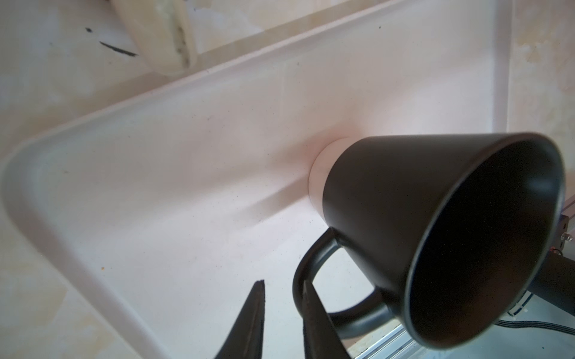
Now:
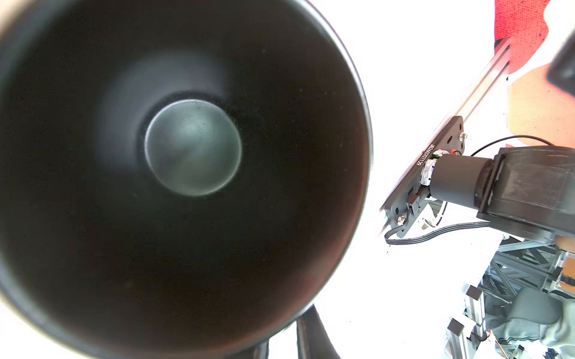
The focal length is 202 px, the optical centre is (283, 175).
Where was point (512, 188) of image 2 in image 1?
out of view
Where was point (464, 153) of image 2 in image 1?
[564, 253]
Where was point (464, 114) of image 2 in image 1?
[568, 214]
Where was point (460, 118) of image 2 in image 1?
[566, 217]
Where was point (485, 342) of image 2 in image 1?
out of view
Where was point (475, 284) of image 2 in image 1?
out of view
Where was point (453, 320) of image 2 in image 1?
out of view
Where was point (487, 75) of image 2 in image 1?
out of view
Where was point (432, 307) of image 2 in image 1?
out of view
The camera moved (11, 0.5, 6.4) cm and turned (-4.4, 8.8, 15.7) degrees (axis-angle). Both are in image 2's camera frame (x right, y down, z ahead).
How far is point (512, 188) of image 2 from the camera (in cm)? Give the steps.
In image 1: out of view, so can't triangulate
Depth by eye ≈ 20.5 cm
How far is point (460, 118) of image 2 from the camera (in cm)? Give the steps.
In image 1: (566, 217)
Lens distortion: small
Without the rotation = (566, 217) rotated by (4.4, -8.8, -15.7) degrees = (489, 135)
Disparity in x = 489 - 460 = 29 px
Pixels from centre = 489 - 283 = 206 px
Depth = (focal length · move right - pixels from centre · move ahead) / disparity = (202 · 11 - 206 · 6.4) / 29 = (2222 - 1318.4) / 29 = 903.6 / 29 = 31.2 cm
